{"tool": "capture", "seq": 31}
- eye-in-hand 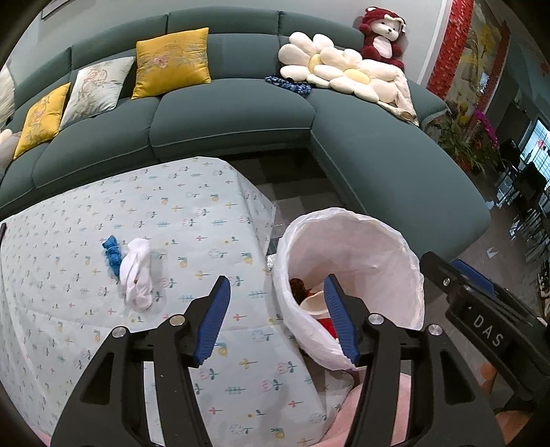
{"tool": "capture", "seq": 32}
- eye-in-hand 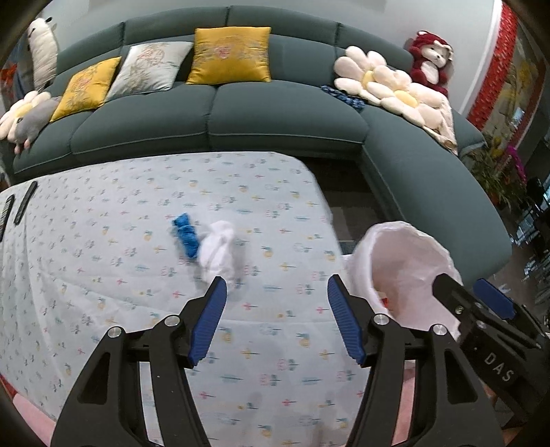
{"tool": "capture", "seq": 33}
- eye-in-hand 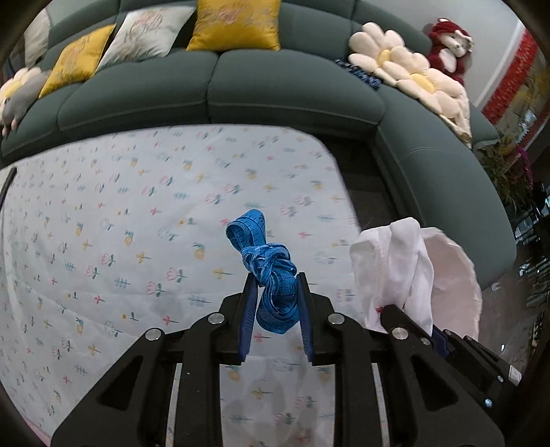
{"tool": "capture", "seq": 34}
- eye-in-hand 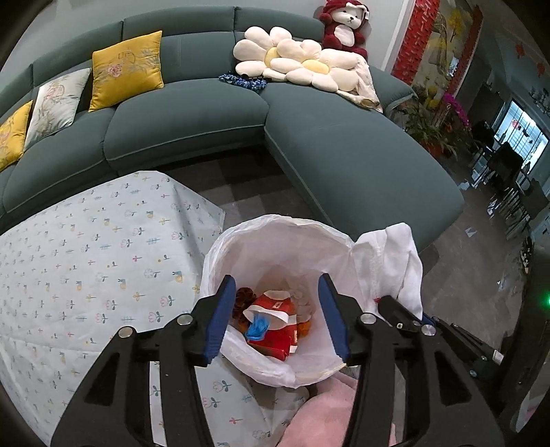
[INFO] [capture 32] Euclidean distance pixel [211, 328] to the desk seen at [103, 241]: 32 centimetres
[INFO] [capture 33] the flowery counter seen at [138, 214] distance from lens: 23 centimetres
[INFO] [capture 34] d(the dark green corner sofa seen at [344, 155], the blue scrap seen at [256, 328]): 54 centimetres
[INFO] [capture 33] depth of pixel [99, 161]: 26 centimetres
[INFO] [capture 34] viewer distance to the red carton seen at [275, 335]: 36 centimetres
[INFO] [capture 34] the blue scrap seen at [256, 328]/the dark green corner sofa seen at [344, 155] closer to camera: The blue scrap
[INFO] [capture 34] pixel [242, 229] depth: 30 centimetres
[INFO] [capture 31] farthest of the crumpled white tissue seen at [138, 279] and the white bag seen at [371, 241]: The white bag
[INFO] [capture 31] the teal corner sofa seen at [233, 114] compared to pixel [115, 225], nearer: Pixel [115, 225]
